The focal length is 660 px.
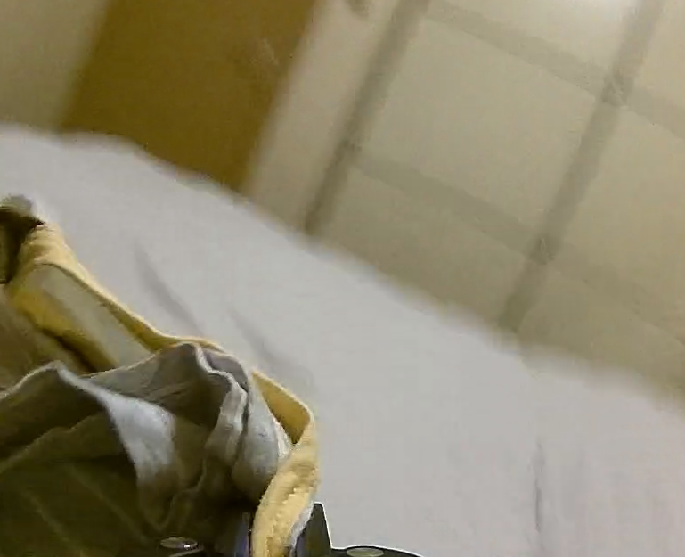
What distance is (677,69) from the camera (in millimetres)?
2270

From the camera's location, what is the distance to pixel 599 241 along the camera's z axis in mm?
2375

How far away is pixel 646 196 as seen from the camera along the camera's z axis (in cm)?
232.7

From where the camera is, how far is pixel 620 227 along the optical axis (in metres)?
2.354

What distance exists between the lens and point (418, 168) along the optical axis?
2496mm

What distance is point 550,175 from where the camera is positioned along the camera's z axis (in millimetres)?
2403
